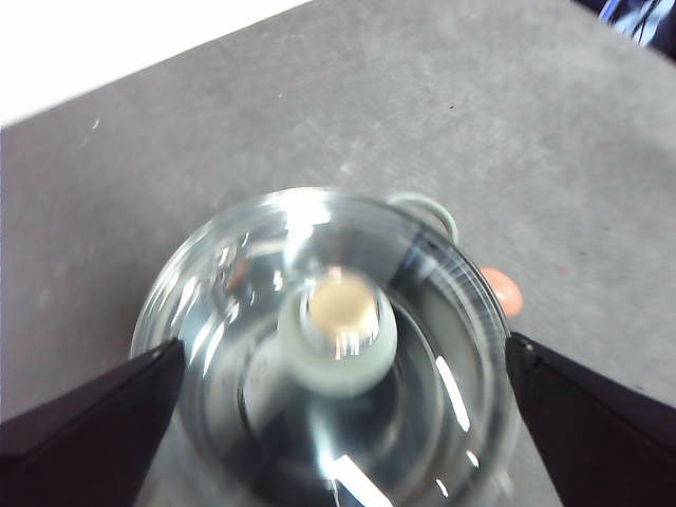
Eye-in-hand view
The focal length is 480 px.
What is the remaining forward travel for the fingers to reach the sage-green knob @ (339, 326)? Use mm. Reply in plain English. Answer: The along-axis distance from the fingertips to the sage-green knob @ (339, 326) works out to 112 mm.
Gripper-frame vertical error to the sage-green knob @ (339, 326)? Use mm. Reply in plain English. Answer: The up/down move of the end effector in its own frame that lines it up with the sage-green knob @ (339, 326) is 55 mm down.
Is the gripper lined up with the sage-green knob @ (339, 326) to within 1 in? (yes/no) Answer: no
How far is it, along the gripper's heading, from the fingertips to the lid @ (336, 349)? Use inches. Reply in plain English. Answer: Looking down the gripper's axis, the fingertips are behind the lid @ (336, 349) by 4.3 in.
